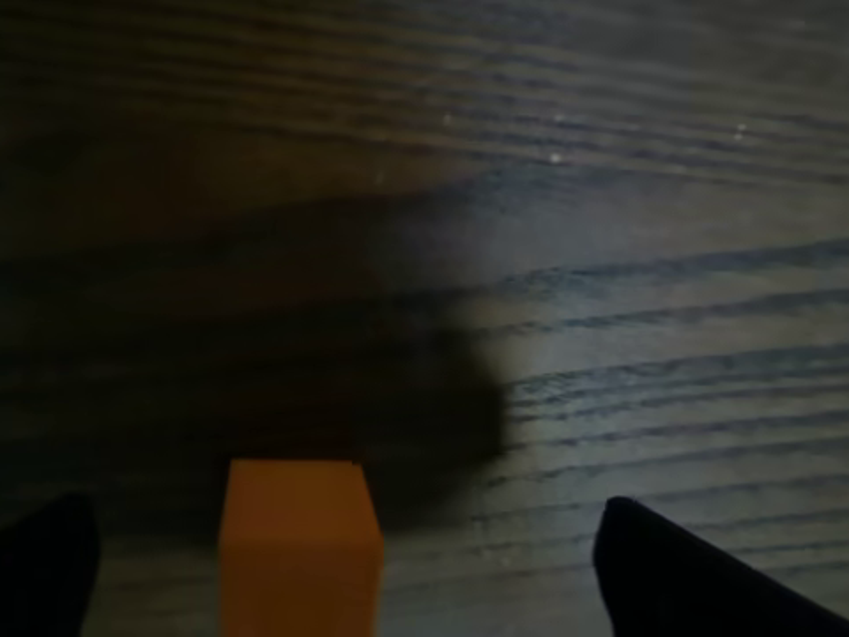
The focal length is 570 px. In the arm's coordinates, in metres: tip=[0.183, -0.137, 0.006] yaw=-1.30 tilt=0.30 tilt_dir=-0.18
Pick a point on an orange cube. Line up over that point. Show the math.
Orange cube: pixel (299, 542)
Spot straight below the gripper: (342, 531)
Gap right in the picture: about -0.008 m
Gap up in the picture: about 0.005 m
Picture right, in the arm's axes = (cos(yaw), sin(yaw)) = (cos(-1.30), sin(-1.30)) = (0.267, -0.964)
Picture up, in the arm's axes = (-sin(yaw), cos(yaw)) = (0.964, 0.267)
Move = gap right * picture right + gap up * picture up = -0.008 * (0.267, -0.964) + 0.005 * (0.964, 0.267) = (0.003, 0.009) m
New position = tip + move = (0.183, -0.137) + (0.003, 0.009) = (0.186, -0.128) m
Length of the move = sqrt(0.003^2 + 0.009^2) = 0.009 m
Lined up before the move (within 0.02 m)? 0.009 < 0.02, so yes
